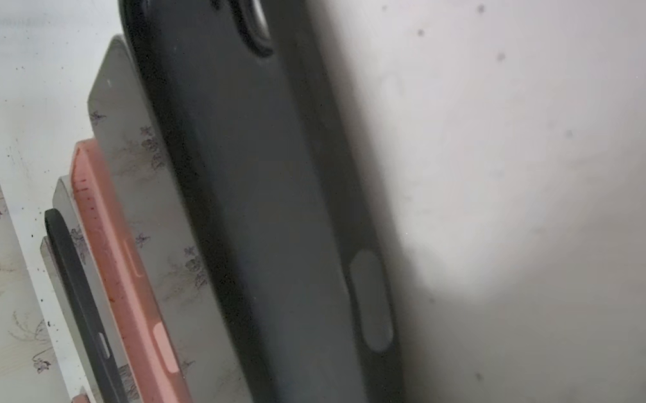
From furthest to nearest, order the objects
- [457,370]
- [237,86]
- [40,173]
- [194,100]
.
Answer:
[40,173], [194,100], [237,86], [457,370]

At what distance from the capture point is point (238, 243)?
0.437 feet

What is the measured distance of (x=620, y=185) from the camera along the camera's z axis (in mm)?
52

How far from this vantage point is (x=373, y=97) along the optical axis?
0.267 feet

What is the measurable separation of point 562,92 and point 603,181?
0.01 m

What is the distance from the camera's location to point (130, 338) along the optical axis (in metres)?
0.24

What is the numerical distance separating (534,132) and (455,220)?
21mm

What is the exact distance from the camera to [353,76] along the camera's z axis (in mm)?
84

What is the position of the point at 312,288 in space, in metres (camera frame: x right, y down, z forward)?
(-0.002, 0.020, 0.108)

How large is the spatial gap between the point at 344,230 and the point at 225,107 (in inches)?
1.95

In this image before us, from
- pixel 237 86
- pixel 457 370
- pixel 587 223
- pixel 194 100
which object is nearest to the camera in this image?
pixel 587 223

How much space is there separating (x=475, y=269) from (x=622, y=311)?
2.4 centimetres

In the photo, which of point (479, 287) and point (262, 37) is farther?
point (262, 37)

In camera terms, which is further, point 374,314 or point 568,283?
point 374,314

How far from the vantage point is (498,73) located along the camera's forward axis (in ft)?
0.20

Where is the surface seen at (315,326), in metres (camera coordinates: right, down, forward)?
(-0.001, 0.029, 0.111)

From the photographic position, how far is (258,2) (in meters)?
0.08

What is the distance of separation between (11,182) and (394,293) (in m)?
0.63

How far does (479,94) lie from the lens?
0.06 meters

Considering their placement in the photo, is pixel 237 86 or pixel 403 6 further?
pixel 237 86

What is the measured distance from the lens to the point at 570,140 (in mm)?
55

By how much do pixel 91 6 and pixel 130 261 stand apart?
0.10 m

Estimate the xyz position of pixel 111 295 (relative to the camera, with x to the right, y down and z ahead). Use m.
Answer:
(-0.102, 0.044, 0.237)
